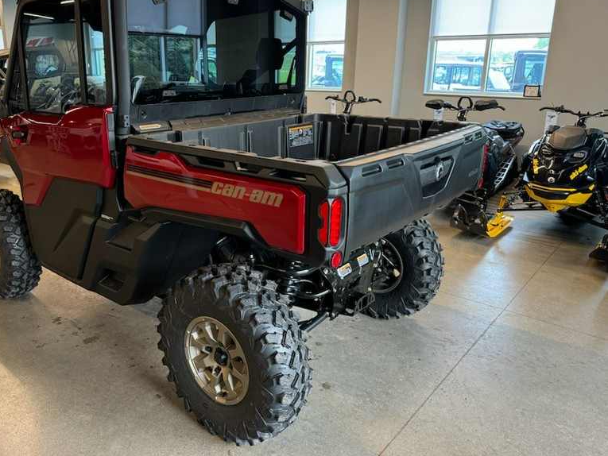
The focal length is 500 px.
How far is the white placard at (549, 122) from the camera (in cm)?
592.6
